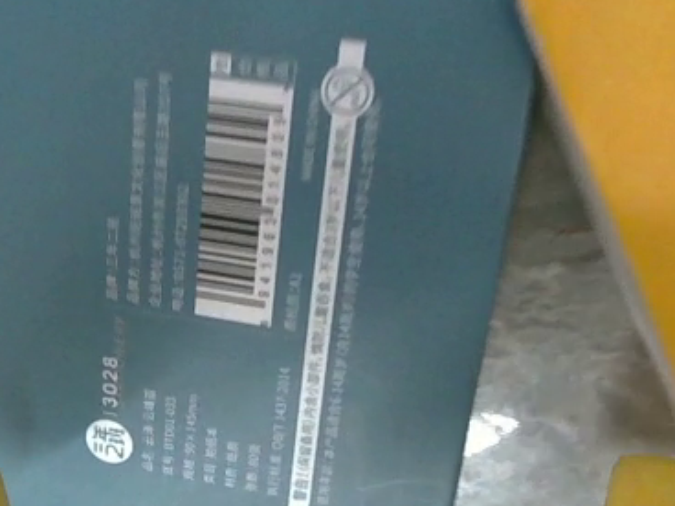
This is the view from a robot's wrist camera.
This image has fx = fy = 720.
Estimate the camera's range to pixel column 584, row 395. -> About 10.5 cm
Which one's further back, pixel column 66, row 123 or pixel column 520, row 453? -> Pixel column 520, row 453
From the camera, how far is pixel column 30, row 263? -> About 9.5 cm
